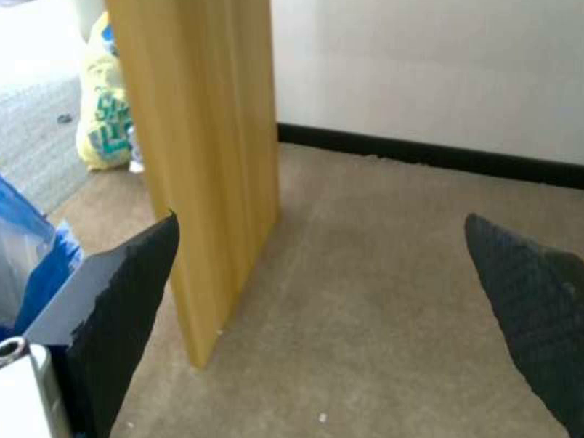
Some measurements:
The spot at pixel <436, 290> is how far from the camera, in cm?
Maybe 70.0 cm.
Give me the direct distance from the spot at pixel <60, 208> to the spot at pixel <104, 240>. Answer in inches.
Just about 8.1 in.
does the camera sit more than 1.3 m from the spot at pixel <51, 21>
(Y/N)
Y.
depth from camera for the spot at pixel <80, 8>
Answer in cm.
It's 139.2 cm away.
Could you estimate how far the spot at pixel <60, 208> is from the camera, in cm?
Roughly 95.6 cm from the viewpoint.
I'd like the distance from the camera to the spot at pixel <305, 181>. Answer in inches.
Approximately 38.5 in.
